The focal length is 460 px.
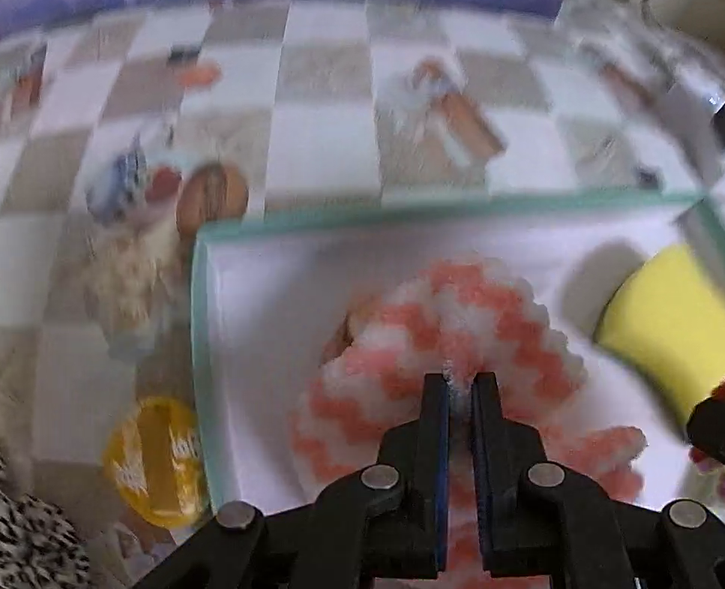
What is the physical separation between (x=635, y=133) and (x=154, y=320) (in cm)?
33.6

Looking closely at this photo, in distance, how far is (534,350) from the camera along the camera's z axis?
0.419ft

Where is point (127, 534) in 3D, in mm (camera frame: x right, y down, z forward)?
(-107, 103, 162)

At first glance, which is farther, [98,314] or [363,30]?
[363,30]

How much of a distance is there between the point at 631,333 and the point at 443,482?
0.149m

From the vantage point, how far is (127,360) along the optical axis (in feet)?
0.637

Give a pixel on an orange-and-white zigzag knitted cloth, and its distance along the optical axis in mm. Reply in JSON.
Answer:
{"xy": [455, 332], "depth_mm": 129}

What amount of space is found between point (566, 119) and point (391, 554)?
298mm

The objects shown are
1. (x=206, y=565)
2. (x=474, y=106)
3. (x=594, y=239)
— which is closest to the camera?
(x=206, y=565)

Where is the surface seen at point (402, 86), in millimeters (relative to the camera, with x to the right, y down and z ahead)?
(22, -133, 276)

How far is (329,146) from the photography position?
0.821 feet

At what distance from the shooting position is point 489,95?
28.0 cm

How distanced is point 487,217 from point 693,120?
23.6 cm

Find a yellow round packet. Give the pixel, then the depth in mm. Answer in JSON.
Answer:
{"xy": [155, 459], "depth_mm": 161}

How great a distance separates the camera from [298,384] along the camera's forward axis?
0.192 m

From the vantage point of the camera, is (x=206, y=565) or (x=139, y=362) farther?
(x=139, y=362)

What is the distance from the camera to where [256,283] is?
210 mm

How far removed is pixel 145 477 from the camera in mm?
159

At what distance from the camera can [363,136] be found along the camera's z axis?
25.5cm
